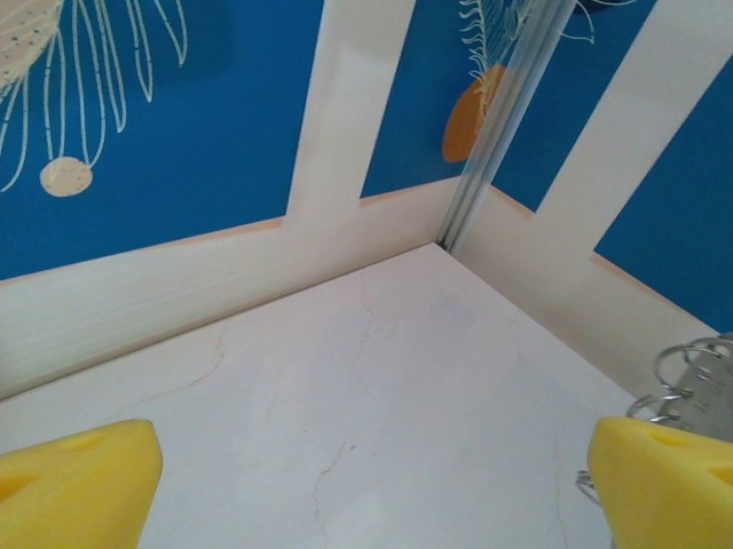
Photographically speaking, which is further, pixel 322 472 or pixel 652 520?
pixel 322 472

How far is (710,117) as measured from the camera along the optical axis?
1.847ft

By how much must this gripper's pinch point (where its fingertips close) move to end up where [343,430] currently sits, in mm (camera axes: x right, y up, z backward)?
(-28, -137, -399)

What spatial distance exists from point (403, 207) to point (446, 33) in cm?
26.7

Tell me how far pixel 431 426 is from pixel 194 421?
0.26 m

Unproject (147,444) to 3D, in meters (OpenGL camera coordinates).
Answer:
(-0.045, -0.035, -0.090)

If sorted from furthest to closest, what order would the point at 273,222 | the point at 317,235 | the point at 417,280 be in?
the point at 417,280 → the point at 317,235 → the point at 273,222

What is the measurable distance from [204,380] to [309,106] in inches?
12.57

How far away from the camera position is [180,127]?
1.299 feet

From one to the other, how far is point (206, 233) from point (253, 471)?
0.821ft

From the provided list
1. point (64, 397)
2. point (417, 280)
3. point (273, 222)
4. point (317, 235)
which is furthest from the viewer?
point (417, 280)

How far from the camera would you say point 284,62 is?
42.7 cm

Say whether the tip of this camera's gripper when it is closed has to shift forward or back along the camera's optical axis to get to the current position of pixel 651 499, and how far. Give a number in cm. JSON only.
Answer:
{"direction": "back", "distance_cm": 1.9}

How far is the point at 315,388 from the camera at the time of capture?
525 mm

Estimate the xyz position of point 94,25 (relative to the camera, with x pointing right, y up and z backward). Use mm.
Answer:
(-190, 173, -310)

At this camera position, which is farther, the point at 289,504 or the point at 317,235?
the point at 317,235

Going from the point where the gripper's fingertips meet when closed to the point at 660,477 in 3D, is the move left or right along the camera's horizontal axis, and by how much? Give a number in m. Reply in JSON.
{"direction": "right", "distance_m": 0.046}

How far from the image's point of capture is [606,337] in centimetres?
73.2

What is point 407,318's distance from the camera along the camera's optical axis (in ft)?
2.18

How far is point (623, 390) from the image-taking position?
2.178ft

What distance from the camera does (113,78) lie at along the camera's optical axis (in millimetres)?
338

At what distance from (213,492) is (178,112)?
341 mm

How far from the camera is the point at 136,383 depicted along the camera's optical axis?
47.1 cm

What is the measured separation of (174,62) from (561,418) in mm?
595

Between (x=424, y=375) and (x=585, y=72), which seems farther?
(x=585, y=72)

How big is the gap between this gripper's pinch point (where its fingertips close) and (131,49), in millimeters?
361

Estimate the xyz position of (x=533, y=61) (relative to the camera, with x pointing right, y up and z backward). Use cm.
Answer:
(25.2, 32.4, -67.9)
